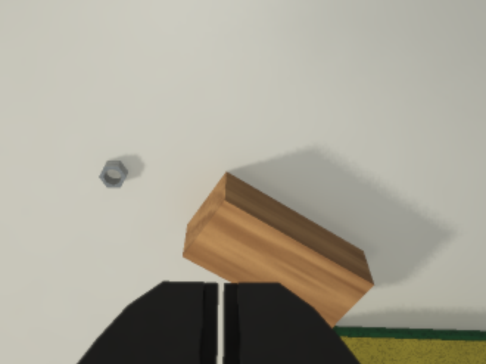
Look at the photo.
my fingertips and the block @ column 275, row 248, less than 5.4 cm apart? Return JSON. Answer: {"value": false}
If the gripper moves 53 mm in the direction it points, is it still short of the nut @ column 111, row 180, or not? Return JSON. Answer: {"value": true}
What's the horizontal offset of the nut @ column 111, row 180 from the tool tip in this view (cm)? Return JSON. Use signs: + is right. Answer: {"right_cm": -4.5}
